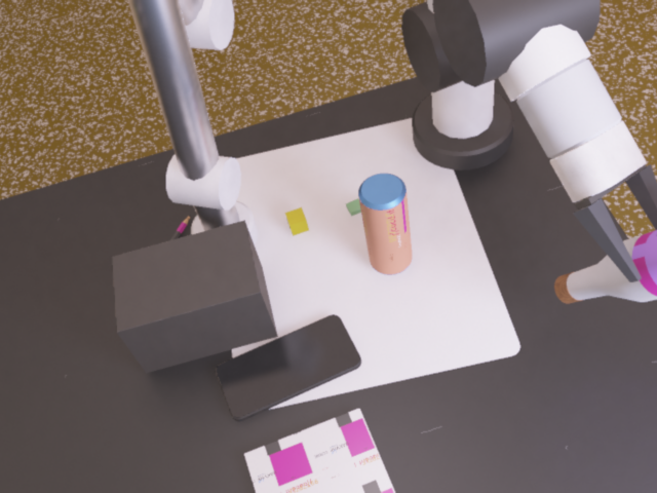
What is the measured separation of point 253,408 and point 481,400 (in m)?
0.25

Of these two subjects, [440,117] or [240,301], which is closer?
[240,301]

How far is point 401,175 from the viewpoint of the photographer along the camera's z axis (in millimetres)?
1012

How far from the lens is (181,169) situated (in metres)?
0.87

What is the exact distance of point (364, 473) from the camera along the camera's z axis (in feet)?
2.52

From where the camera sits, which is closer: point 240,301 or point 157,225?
point 240,301

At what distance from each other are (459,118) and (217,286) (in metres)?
0.38

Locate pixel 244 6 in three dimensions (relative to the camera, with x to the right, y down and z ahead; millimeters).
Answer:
(-289, -827, 2588)

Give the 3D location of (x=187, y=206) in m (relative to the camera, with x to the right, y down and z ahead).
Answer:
(-0.195, -0.055, 1.033)

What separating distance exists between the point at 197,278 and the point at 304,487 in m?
0.25

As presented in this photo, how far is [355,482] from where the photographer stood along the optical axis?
30.10 inches

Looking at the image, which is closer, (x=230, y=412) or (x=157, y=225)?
(x=230, y=412)

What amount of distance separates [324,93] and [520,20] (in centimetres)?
165.3

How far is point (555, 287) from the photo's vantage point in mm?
787

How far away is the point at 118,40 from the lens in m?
2.58

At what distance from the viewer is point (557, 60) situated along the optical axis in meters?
0.65

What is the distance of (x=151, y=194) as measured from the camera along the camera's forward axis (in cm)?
105.7

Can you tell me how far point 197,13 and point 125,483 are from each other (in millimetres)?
508

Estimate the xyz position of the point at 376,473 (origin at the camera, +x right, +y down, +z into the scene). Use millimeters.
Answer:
(48, 231, 767)

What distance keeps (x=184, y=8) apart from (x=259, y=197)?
0.31m

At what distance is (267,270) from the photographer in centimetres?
94.9
